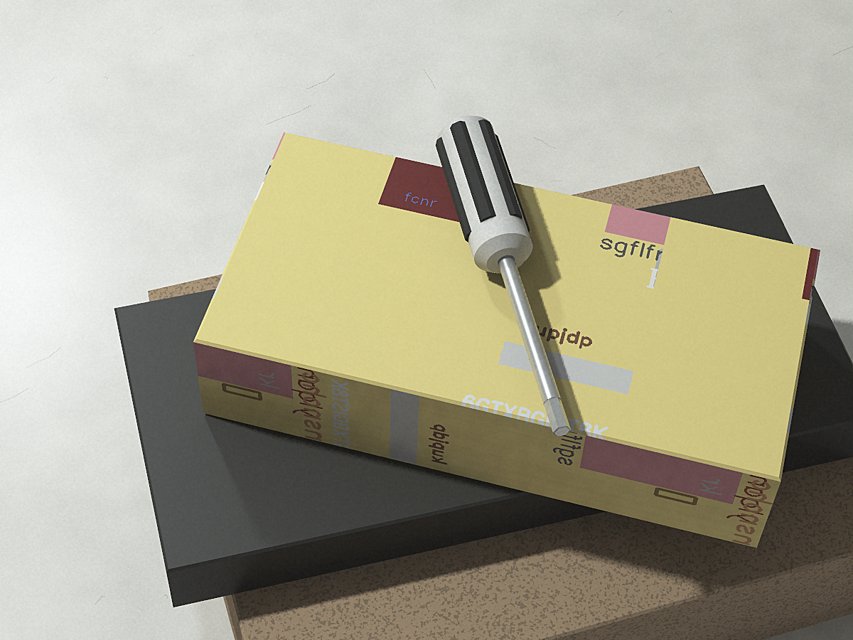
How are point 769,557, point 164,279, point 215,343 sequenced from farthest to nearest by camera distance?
point 164,279 > point 769,557 > point 215,343

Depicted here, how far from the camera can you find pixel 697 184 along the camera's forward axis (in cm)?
62.7

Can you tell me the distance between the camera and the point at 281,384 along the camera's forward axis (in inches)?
20.10

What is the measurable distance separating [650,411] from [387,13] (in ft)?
1.001

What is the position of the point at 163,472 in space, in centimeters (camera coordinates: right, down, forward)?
(-7.9, 4.6, 52.3)

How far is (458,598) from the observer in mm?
526

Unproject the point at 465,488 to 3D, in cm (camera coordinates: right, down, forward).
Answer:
(1.2, 5.1, 52.2)

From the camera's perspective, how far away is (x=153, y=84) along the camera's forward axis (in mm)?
715

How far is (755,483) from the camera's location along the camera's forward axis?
1.595ft

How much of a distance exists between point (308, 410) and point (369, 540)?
43 mm

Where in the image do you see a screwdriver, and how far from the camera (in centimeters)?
[497, 232], 50.8 centimeters

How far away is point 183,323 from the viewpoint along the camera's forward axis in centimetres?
55.6

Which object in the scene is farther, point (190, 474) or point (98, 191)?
point (98, 191)

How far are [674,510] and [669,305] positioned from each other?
0.061m

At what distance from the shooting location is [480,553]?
53.6 centimetres

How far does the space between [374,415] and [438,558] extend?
0.054 meters

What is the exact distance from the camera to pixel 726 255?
0.528 m

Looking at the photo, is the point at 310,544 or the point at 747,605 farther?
the point at 747,605
